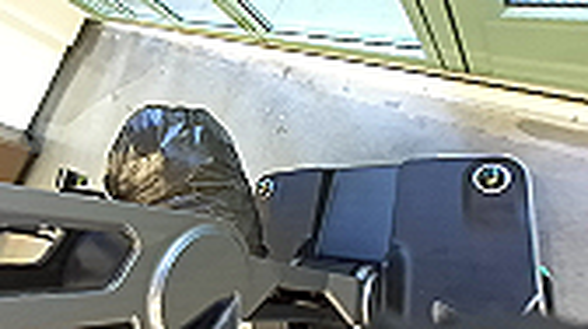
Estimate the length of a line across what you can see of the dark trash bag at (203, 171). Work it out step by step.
True span ≈ 20.8 cm
Endpoints: (119, 138), (249, 190)
Apparent span = sqrt((249 - 119)^2 + (190 - 138)^2) = 140 px
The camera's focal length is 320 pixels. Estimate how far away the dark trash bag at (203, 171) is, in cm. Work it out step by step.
Depth = focal length * true span / apparent span = 320 * 20.8 / 140 = 47.5 cm
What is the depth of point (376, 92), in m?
1.104
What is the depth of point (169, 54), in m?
2.174
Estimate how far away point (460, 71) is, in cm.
90.5
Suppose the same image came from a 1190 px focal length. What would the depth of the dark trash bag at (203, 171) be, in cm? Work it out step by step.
Depth = focal length * true span / apparent span = 1190 * 20.8 / 140 = 176.8 cm
